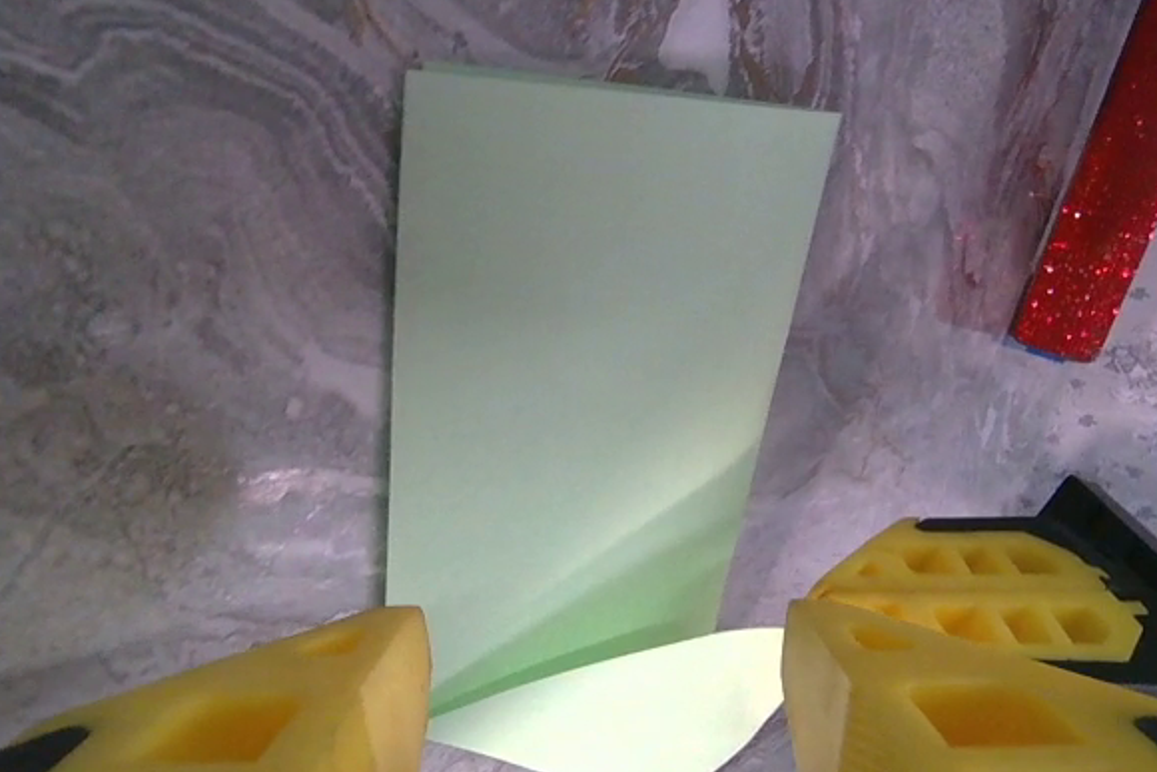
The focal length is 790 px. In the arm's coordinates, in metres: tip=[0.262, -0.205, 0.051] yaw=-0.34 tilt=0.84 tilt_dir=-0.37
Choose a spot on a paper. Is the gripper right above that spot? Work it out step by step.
Paper: at (605, 240)
Going straight down, the gripper lands at: (404, 506)
Offset right in the picture ≈ 0.041 m
Offset up in the picture ≈ 0.031 m
Picture right, in the arm's axes = (cos(yaw), sin(yaw)) = (cos(-0.34), sin(-0.34)) = (0.943, -0.333)
Picture up, in the arm's axes = (-sin(yaw), cos(yaw)) = (0.333, 0.943)
Move = offset right · picture right + offset up · picture up = 0.041 · (0.943, -0.333) + 0.031 · (0.333, 0.943) = (0.049, 0.016) m
New position = tip + move = (0.262, -0.205) + (0.049, 0.016) = (0.311, -0.189) m
Length of the move = √(0.049² + 0.016²) = 0.052 m
Lined up (within 0.02 m)? 0.052 ≥ 0.02, so no
